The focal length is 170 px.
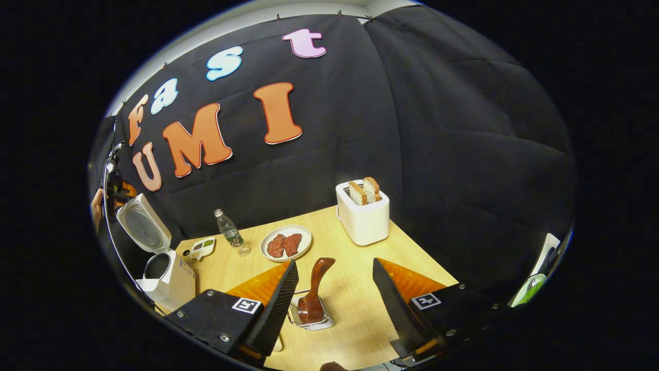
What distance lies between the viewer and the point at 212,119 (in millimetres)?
512

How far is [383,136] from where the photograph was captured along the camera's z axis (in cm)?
74.4

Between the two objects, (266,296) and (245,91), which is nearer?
(266,296)

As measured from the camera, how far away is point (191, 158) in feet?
1.796

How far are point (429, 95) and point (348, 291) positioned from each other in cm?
83.2

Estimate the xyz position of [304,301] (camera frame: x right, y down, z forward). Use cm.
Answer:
(-5.2, 25.1, 25.0)

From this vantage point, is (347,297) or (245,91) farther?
(245,91)

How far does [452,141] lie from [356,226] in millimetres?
524

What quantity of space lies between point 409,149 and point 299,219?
637 mm

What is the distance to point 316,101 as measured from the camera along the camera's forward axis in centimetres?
61.0

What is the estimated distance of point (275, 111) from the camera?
0.584 metres

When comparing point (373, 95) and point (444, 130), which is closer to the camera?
point (444, 130)

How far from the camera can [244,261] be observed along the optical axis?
50.0cm

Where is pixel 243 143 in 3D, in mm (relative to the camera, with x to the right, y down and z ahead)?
(-367, -218, 603)

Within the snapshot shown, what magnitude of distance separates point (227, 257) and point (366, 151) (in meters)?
0.823

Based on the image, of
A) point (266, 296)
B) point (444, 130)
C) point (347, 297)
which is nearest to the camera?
point (266, 296)

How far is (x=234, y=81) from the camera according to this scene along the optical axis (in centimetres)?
47.0

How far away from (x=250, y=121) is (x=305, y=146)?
272 mm

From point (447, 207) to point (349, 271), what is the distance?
0.540 metres

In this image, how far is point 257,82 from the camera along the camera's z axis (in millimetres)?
507

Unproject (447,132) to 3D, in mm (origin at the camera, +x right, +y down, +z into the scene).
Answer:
(461, -256, 498)

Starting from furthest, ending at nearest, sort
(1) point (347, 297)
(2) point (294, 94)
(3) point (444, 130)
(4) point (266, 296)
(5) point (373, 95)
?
(5) point (373, 95) > (2) point (294, 94) > (3) point (444, 130) > (1) point (347, 297) > (4) point (266, 296)

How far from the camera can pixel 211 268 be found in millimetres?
461
